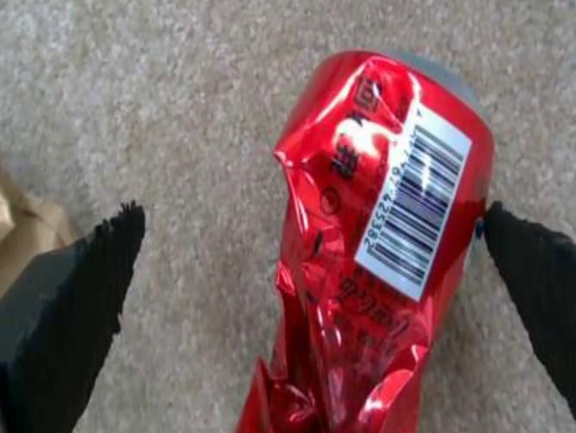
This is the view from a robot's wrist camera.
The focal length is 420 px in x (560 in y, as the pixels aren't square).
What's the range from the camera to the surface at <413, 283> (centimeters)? approximately 12.0cm
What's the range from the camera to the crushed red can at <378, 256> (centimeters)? approximately 11.9cm
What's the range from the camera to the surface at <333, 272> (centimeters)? approximately 11.9cm
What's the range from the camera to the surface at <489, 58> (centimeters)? approximately 15.3cm
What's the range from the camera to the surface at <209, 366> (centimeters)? approximately 15.9cm
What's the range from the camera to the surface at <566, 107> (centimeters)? approximately 14.7cm
